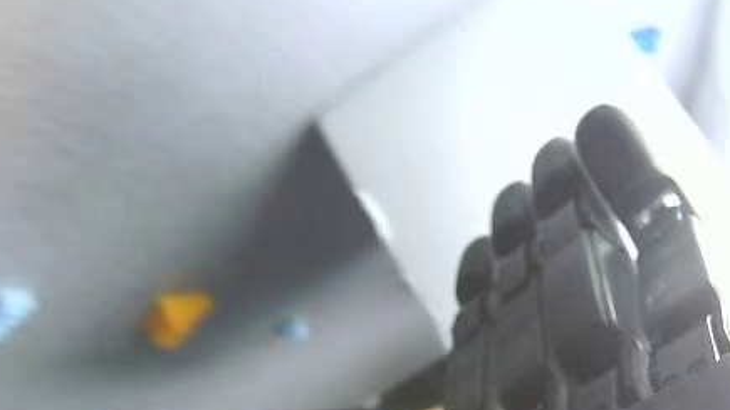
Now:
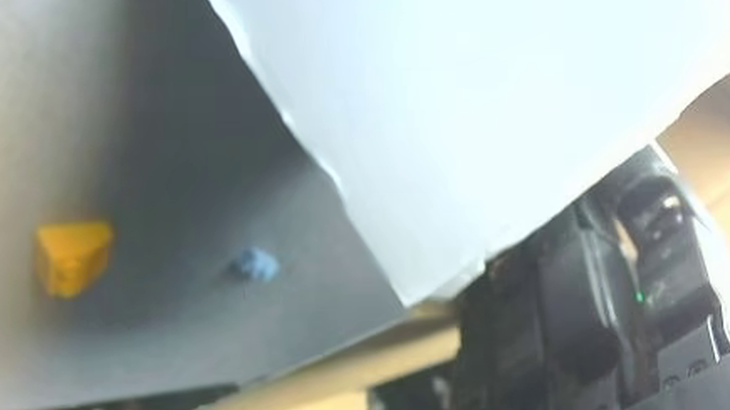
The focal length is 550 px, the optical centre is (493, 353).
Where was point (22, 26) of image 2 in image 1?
[216, 181]
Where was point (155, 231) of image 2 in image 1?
[235, 302]
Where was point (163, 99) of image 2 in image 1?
[278, 221]
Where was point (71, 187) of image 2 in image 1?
[195, 272]
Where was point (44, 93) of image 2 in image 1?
[209, 217]
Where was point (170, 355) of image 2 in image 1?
[201, 393]
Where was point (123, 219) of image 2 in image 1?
[218, 293]
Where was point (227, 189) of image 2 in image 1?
[295, 275]
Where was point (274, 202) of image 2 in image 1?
[322, 285]
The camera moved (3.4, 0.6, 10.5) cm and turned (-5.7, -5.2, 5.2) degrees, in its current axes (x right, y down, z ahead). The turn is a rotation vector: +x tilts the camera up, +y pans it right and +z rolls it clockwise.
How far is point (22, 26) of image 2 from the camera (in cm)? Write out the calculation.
Same point in image 1: (216, 181)
Lens distortion: too large to triangulate
Estimated depth ≈ 18.3 cm
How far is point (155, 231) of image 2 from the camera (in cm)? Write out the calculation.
Same point in image 1: (235, 302)
Lens distortion: small
Without the rotation = (235, 302) rotated by (5.7, 5.2, -5.2) degrees = (285, 270)
Disparity in x = 285 - 155 = 130 px
Pixels from centre = 285 - 493 = -208 px
Depth = (focal length * move right - pixels from centre * move ahead) / disparity = (550 * 3.4 - (-208) * 10.5) / 130 = (1870 - (-2184)) / 130 = 4054 / 130 = 31.2 cm
